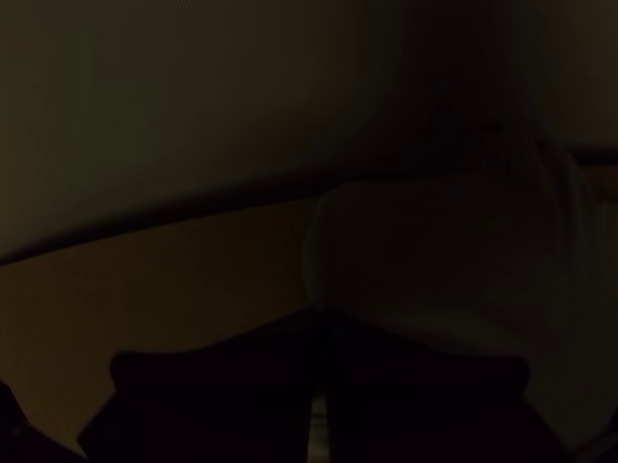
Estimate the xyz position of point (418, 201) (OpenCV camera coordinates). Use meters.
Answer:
(0.053, -0.015, 0.138)

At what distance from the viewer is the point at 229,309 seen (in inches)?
5.31

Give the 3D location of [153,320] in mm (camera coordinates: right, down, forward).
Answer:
(-81, 46, 134)

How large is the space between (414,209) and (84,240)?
0.740 ft

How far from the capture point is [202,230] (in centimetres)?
15.4

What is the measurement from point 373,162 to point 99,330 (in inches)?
7.51

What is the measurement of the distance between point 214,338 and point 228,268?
0.035m

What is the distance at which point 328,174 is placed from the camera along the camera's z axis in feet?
0.564

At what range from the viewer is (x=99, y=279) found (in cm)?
14.5

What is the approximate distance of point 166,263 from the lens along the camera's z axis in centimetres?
14.7

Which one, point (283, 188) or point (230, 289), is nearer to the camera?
point (230, 289)

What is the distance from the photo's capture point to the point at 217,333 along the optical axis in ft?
0.426

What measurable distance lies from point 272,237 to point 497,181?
5.11 inches

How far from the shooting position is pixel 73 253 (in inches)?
6.11

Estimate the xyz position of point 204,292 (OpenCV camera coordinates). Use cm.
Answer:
(-5.2, 3.0, 13.9)

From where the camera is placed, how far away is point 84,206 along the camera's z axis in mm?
152

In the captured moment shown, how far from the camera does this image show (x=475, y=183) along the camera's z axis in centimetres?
14.2

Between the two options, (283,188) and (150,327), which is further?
(283,188)

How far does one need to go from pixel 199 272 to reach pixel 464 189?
5.69 inches

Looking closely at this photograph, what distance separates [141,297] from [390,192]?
0.462 ft
